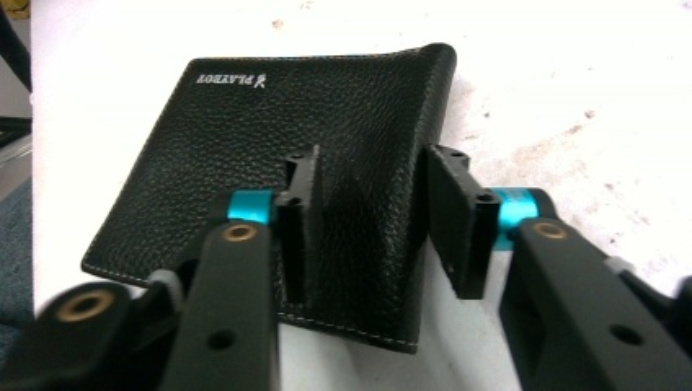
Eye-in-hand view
1. Report the depth value at pixel (420,310). (in centimetres) Tell me briefly.
Estimated at 9.4cm.
2. So how far away from us is pixel (253,243) in this picture? (in centimetres) Tell me briefly.
Roughly 6.7cm from the viewpoint.
3. what is distance of pixel (601,199) to the camera
(in centimetres) Tell me briefly.
It's roughly 9.6cm from the lens.
4. Any idea how far pixel (678,166) is from pixel (48,98)? (in centimetres) Tell me briefly.
Best guess: 27.4cm.
5. Distance of pixel (48,98) from camera < 47cm? Return a boolean.
true
6. Please report the distance between the lens and pixel (678,166). (in centimetres) Tell me briefly.
9.5cm from the camera.
